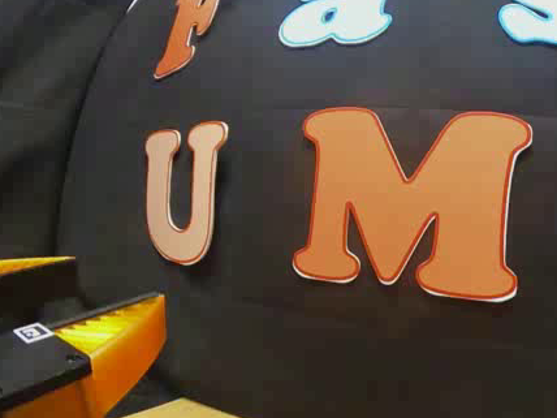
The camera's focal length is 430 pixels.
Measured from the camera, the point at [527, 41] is 516 mm away.
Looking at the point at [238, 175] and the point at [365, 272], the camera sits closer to the point at [365, 272].
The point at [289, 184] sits 707 mm from the camera.
